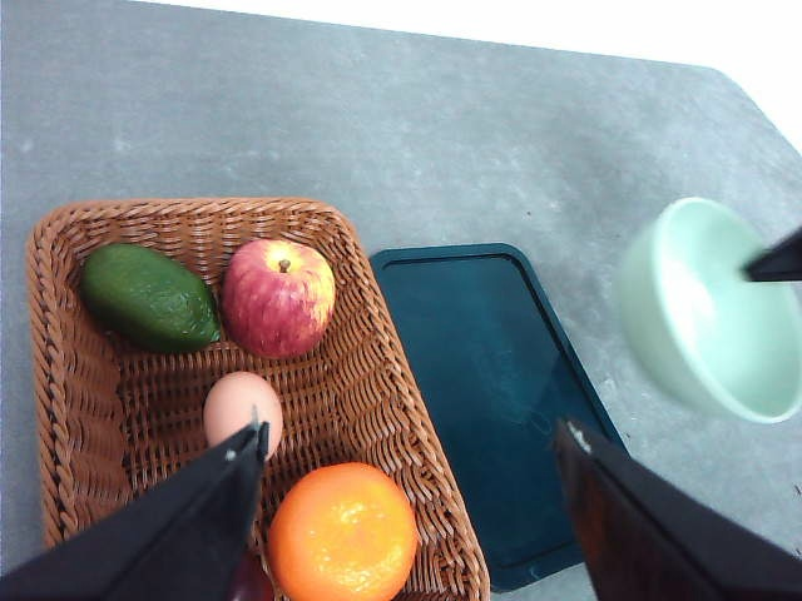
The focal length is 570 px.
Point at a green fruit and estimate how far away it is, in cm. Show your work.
Location: (143, 294)
Edges: (129, 338), (174, 262)
Size in pixels = √((174 − 129)² + (338 − 262)²) = 88 px
Real size ≈ 5.2 cm
Depth = focal length × real size ÷ size in pixels = 570 × 5.2 ÷ 88 = 33.7 cm
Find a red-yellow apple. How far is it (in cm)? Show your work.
Location: (280, 281)
Edges: (274, 357), (281, 241)
Size in pixels = √((281 − 274)² + (357 − 241)²) = 116 px
Real size ≈ 7.4 cm
Depth = focal length × real size ÷ size in pixels = 570 × 7.4 ÷ 116 = 36.4 cm
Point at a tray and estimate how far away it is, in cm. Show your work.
Location: (496, 368)
Edges: (456, 247), (574, 562)
Size in pixels = √((574 − 456)² + (562 − 247)²) = 336 px
Real size ≈ 27.0 cm
Depth = focal length × real size ÷ size in pixels = 570 × 27.0 ÷ 336 = 45.8 cm
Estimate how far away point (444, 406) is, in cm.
42.3
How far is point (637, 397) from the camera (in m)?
0.501
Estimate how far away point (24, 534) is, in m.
0.296
